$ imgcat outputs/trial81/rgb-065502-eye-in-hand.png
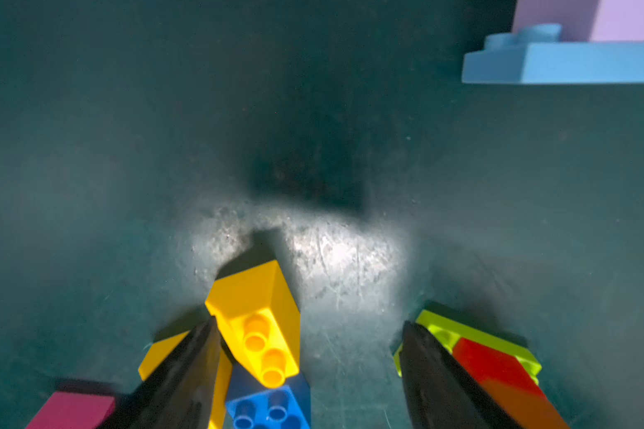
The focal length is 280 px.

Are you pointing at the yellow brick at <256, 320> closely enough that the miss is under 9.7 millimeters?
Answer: No
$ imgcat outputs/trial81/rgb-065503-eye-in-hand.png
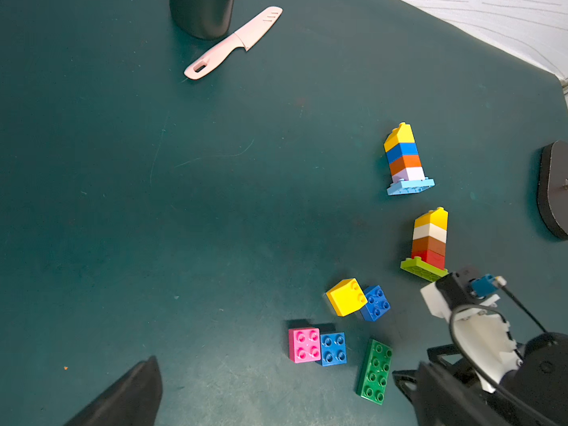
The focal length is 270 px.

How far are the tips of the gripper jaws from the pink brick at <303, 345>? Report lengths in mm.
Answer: 216
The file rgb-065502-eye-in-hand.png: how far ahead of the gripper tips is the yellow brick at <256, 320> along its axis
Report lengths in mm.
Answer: 7
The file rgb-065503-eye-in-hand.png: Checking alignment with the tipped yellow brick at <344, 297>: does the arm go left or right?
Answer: right
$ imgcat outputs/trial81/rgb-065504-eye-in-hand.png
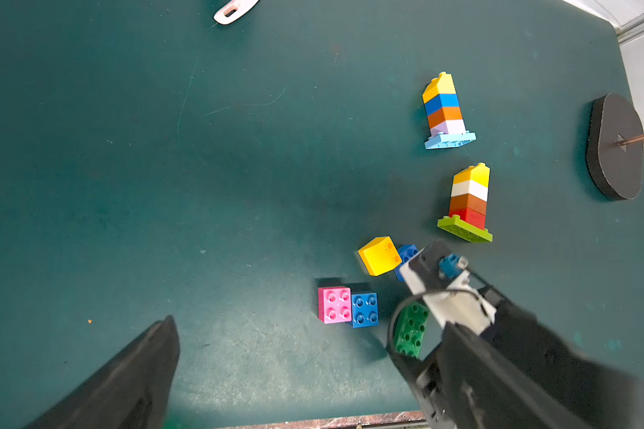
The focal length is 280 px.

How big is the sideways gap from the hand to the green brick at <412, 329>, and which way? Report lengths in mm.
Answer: 101 to the right
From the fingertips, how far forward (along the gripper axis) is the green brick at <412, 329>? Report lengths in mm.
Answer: 123
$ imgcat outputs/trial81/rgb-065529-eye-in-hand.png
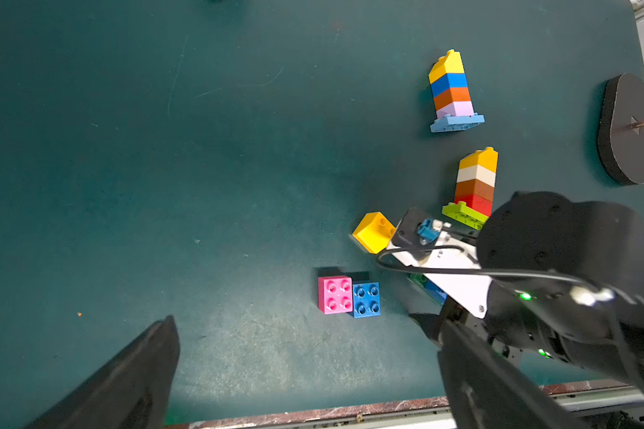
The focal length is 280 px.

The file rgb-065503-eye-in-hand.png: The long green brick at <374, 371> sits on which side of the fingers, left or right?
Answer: right
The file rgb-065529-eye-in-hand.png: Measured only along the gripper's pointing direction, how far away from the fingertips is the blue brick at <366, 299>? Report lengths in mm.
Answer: 151
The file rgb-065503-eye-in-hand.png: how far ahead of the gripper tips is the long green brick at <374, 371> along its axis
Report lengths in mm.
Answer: 157
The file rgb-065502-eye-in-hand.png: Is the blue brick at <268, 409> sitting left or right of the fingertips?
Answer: left
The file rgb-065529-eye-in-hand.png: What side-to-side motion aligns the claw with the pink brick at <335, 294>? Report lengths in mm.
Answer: 26 to the right
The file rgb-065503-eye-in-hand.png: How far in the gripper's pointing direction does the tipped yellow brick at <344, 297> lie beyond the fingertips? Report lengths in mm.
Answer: 187
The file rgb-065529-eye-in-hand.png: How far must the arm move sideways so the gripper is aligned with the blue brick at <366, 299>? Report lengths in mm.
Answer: 60 to the right
